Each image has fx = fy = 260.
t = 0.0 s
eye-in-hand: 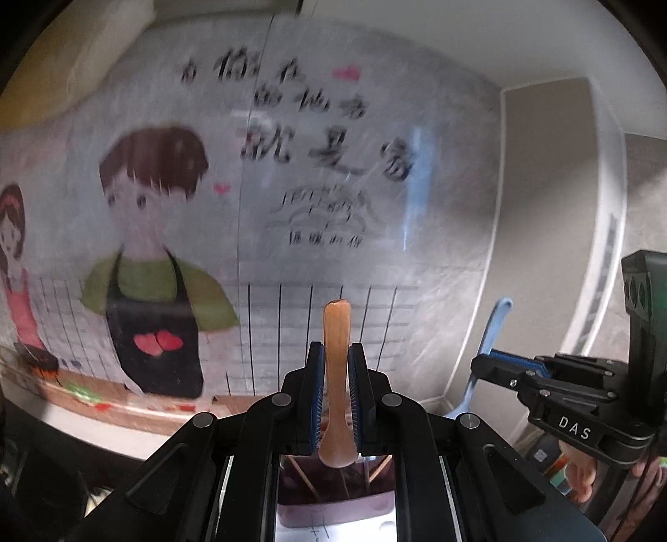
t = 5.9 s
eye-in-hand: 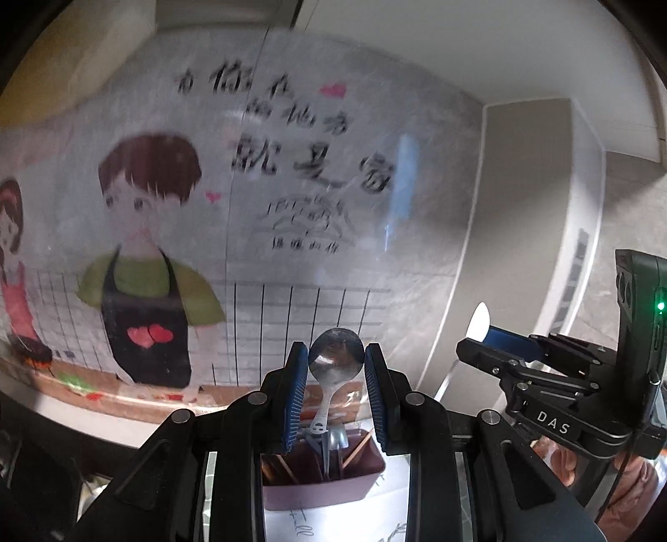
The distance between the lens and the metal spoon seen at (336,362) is 0.133 meters.
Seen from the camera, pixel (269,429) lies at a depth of 0.066 meters.
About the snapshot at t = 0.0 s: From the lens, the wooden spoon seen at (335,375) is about 0.125 meters away.
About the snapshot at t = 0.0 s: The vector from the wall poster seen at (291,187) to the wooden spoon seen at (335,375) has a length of 0.233 meters.
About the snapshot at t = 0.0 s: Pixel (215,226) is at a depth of 0.280 meters.
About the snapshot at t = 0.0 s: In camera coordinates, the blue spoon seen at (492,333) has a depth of 0.161 meters.
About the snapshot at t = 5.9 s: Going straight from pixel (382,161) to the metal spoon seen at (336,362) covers 0.306 meters.
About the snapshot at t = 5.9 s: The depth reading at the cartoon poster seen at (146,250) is 0.284 meters.
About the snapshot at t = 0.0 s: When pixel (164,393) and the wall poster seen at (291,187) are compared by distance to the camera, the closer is the wall poster seen at (291,187).
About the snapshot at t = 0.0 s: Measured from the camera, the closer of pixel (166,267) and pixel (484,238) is pixel (166,267).
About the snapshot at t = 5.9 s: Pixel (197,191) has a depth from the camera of 0.282 meters.
